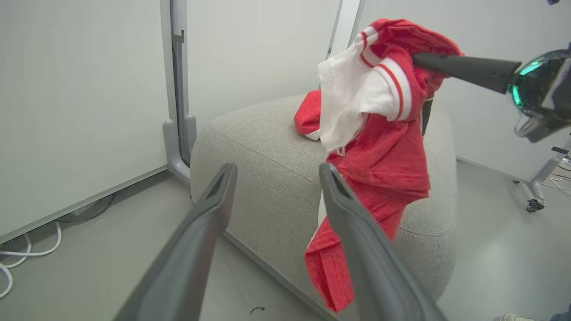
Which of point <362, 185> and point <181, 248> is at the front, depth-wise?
point <181, 248>

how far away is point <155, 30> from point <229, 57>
10.8 inches

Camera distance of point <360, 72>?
8.9 inches

